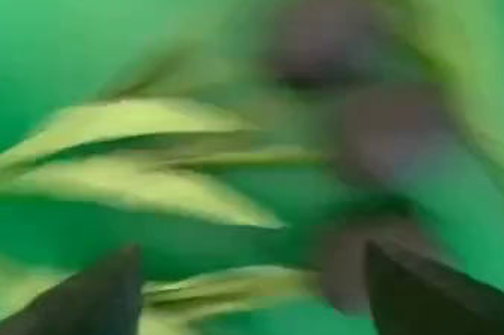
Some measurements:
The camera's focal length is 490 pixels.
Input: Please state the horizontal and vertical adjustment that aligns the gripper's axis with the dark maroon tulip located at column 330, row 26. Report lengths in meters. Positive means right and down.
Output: +0.036, -0.046
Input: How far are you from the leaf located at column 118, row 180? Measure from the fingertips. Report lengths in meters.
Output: 0.110
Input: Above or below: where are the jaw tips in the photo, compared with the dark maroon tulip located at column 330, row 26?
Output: below
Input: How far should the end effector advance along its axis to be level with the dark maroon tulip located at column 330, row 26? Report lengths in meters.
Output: 0.089
